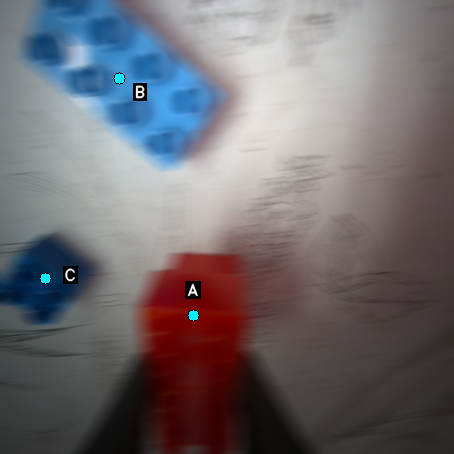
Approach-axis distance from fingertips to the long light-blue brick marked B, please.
3.6 centimetres.
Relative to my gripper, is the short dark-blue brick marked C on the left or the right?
Left.
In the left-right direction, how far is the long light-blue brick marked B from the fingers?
2.6 centimetres left.
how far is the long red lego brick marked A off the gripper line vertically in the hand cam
3.2 centimetres up.
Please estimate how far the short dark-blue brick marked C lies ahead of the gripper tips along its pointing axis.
3.9 centimetres.
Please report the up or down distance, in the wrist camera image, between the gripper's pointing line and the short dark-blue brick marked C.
0.8 centimetres up.
